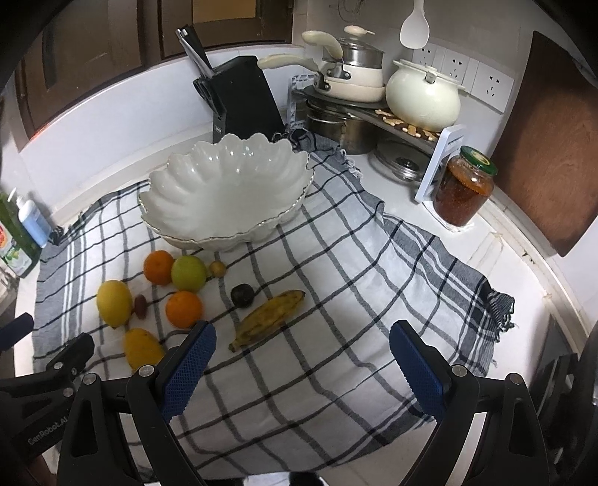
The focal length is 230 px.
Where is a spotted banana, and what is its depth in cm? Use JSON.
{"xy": [267, 318], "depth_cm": 24.3}
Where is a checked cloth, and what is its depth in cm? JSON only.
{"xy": [336, 299], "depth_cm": 28.8}
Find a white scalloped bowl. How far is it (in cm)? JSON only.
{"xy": [224, 190], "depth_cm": 39.5}
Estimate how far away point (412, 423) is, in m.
0.186
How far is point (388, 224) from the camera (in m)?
0.353
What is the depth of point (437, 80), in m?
0.264
